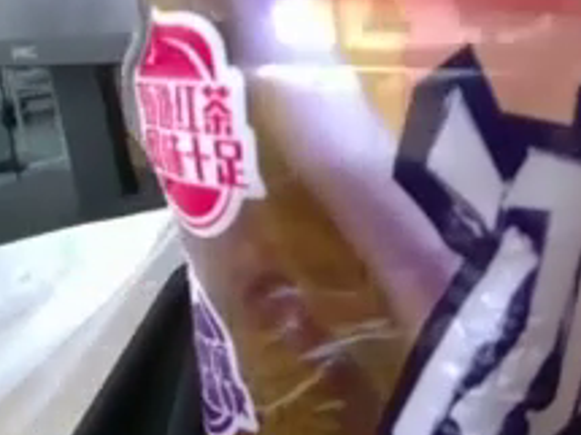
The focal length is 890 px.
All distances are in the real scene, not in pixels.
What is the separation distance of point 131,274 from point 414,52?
0.466 feet

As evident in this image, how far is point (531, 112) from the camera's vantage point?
61 mm

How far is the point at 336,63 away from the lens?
63 mm

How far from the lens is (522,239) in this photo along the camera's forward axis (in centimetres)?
6.4

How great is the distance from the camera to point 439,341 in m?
0.067

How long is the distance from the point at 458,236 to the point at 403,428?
1.7cm

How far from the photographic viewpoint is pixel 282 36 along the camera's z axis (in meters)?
0.065

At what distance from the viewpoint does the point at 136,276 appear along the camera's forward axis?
0.195 meters

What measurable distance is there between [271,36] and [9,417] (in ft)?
0.444

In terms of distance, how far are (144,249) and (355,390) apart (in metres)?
0.132

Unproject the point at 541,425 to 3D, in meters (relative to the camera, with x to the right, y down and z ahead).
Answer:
(0.020, 0.016, 0.068)

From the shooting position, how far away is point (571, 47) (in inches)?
2.39

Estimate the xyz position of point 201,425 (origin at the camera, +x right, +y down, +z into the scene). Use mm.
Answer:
(-9, 22, 92)

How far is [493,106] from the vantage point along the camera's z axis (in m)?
0.061

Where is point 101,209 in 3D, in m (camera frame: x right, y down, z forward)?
(-0.116, -0.004, 0.569)

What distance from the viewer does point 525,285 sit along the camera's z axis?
65mm
